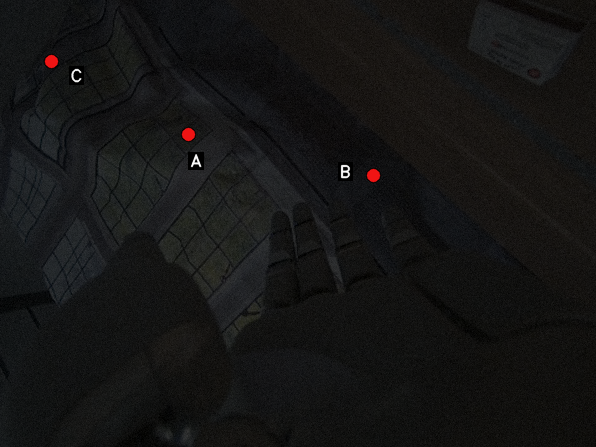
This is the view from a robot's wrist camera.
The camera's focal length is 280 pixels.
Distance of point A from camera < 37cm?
No
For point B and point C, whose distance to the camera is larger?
Point C
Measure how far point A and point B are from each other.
36.9cm
